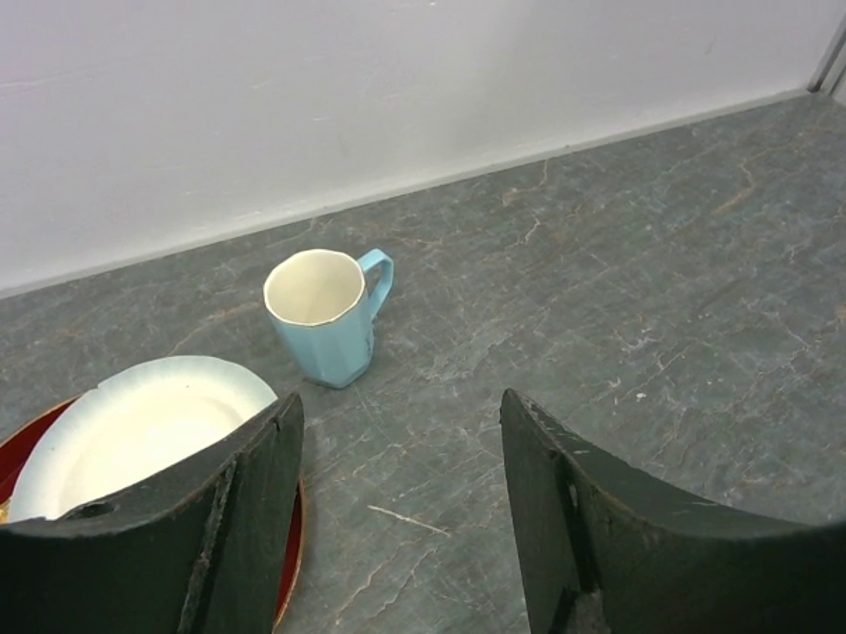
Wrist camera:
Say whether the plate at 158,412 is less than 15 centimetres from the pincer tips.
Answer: nope
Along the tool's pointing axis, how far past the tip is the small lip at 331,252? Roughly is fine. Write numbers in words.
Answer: twenty-seven centimetres
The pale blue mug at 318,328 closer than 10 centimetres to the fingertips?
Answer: nope
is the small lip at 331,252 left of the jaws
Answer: yep
